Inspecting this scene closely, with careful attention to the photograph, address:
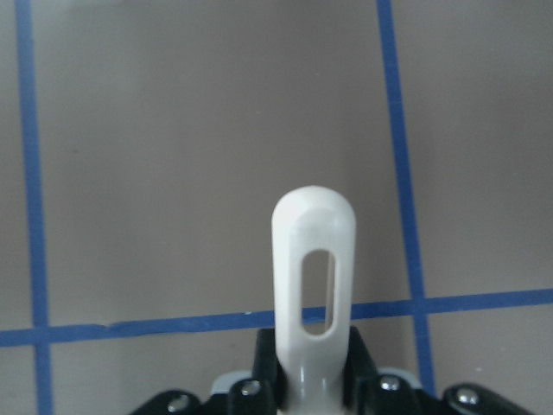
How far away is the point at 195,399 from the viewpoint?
0.108 metres

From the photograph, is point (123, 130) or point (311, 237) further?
point (123, 130)

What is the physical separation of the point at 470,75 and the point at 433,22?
0.143ft

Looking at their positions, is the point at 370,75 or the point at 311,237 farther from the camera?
the point at 370,75

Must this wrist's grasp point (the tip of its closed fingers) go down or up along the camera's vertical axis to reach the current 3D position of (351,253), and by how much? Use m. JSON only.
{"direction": "up", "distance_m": 0.043}

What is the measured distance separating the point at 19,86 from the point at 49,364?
0.577ft

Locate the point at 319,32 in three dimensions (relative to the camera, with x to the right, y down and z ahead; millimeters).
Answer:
(28, -117, 265)

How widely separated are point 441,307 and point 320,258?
8.4 cm

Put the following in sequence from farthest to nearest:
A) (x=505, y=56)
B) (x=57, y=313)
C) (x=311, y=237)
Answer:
(x=505, y=56) → (x=57, y=313) → (x=311, y=237)

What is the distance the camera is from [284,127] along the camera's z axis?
26.0cm

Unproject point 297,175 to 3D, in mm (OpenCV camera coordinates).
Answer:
(13, -22, 258)

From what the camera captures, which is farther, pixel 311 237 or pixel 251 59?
pixel 251 59

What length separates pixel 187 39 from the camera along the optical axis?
26.1 centimetres

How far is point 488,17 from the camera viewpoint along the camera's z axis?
271 mm

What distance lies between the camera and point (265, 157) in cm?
25.8

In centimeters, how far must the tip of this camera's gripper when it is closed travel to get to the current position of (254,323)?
9.5

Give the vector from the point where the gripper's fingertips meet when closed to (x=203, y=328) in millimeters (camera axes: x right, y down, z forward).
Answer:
(-58, 17, 89)

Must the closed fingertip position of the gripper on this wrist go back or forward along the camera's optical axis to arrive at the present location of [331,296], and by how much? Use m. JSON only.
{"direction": "back", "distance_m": 0.025}

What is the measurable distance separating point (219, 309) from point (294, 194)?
0.143 meters

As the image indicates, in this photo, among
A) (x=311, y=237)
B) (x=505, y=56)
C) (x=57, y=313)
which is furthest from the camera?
(x=505, y=56)

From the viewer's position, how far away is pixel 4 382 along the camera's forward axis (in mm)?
242

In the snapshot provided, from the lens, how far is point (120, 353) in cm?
24.6

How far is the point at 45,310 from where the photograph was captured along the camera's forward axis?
24.6 centimetres

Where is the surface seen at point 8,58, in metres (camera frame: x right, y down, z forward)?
(-0.173, -0.097, 0.256)

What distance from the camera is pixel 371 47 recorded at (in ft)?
0.873

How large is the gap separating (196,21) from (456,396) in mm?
254

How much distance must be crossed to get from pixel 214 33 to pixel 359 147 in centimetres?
12.1
